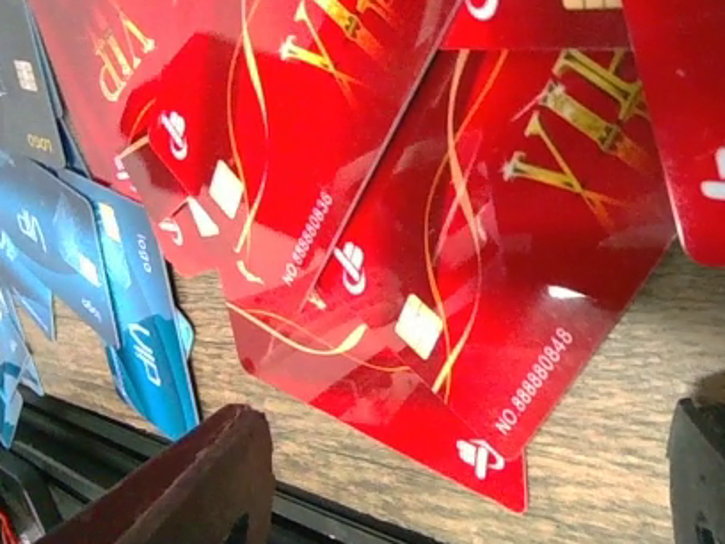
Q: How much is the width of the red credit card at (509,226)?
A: ~4.4cm
